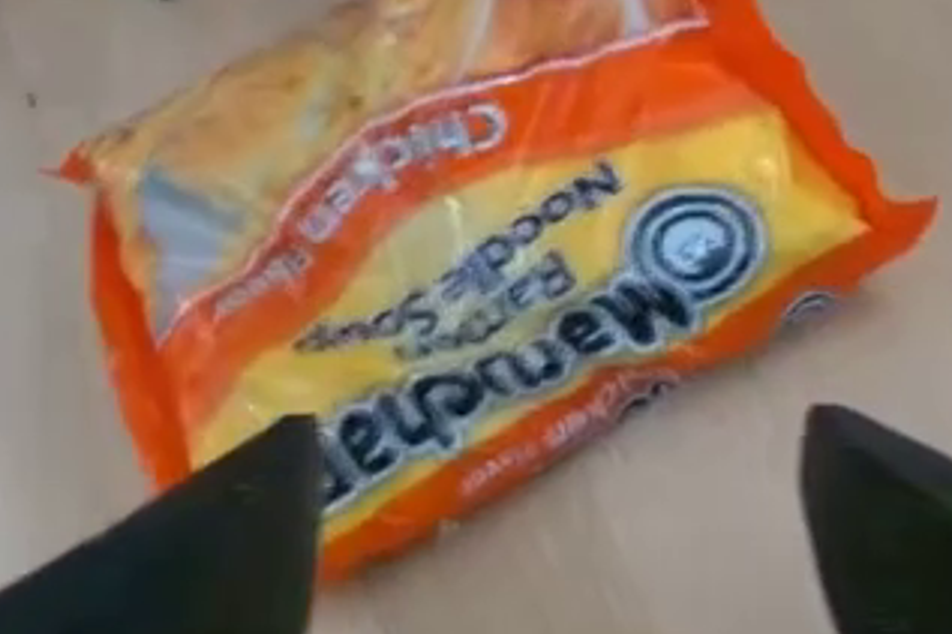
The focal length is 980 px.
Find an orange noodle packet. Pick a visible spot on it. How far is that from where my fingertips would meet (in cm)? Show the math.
Where the fingertips would meet: at (562, 470), depth ≈ 10.9 cm
Orange noodle packet: at (506, 199), depth ≈ 16.9 cm
Forward = object depth - fingertip depth = 16.9 - 10.9 = 6.0 cm
Right of the fingertips ≈ -0.4 cm
Down from the fingertips ≈ -3.6 cm
Distance = √(forward² + right² + down²) = √(6.0² + (-0.4)² + (-3.6)²) = 7.0 cm
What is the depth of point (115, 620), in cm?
6.3
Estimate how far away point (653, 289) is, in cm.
16.1
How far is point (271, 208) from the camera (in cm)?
18.2
